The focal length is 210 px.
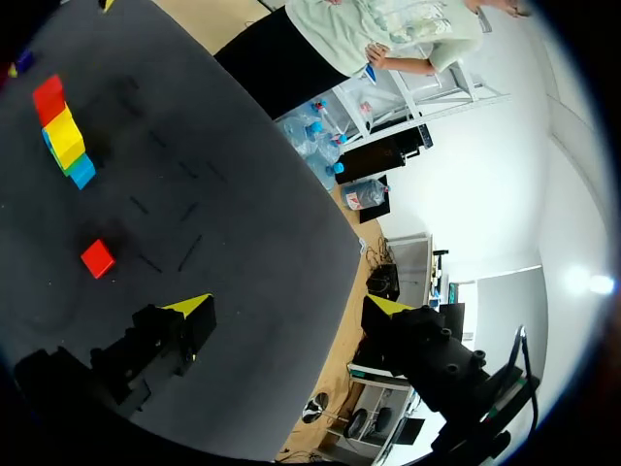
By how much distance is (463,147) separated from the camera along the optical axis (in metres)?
1.293

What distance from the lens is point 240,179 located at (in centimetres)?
31.4

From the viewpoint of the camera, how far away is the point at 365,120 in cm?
128.4

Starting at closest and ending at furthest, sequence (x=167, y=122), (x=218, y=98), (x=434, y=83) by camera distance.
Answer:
(x=167, y=122) < (x=218, y=98) < (x=434, y=83)

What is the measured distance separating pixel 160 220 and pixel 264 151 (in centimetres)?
22.3

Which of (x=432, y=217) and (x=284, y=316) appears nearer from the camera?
(x=284, y=316)

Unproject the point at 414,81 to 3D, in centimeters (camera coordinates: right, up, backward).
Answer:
(72.3, 88.7, -86.2)

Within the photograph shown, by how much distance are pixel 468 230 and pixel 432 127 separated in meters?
1.273

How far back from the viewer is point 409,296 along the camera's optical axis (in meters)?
2.335

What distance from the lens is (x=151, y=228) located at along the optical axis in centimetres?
20.7

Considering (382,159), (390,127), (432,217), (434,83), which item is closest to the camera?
(434,83)

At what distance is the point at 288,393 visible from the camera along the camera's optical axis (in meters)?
0.303

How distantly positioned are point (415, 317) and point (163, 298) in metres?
0.257

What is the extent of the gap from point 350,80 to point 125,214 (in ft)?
4.536

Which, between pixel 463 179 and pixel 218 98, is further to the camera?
pixel 463 179

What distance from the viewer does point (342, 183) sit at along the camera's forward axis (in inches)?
77.06

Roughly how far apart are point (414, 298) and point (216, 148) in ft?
9.294

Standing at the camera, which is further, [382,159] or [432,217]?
[432,217]

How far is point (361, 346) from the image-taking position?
1.669 meters

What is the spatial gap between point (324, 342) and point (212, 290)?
0.926 feet

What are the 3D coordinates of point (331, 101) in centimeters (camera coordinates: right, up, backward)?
(27.9, 100.0, -141.4)

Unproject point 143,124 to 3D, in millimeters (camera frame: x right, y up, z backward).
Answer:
(-214, 141, -200)

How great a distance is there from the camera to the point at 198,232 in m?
0.253
